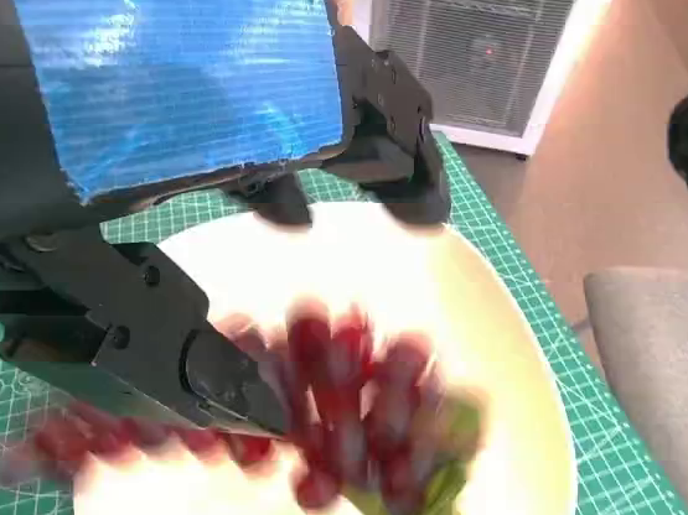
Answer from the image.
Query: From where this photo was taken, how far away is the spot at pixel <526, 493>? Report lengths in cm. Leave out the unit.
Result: 23.0
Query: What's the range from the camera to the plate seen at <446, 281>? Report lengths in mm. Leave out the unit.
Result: 311
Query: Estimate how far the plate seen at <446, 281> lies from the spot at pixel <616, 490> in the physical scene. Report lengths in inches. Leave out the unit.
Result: 5.8
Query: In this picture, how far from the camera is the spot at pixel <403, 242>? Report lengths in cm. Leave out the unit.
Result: 32.6
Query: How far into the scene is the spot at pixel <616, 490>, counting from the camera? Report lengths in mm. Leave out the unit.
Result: 263
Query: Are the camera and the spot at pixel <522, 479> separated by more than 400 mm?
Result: No
